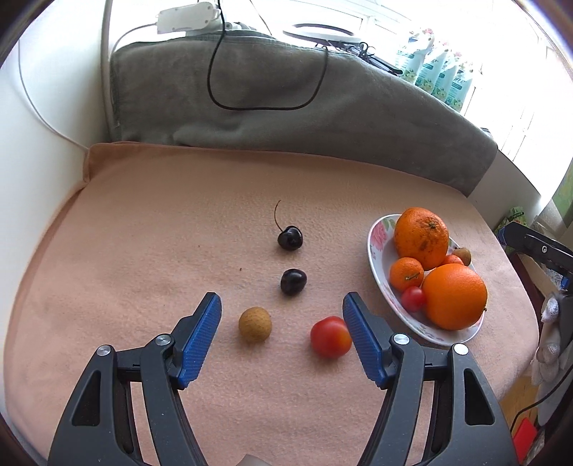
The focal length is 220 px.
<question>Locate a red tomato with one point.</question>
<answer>(x=330, y=337)</answer>
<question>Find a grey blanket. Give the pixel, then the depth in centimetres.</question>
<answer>(x=271, y=101), 27.3 centimetres</answer>
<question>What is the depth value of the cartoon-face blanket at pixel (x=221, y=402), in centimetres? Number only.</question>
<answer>Cartoon-face blanket not visible.</answer>
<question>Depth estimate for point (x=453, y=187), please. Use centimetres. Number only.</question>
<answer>42.4</answer>
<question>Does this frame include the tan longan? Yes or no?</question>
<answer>Yes.</answer>
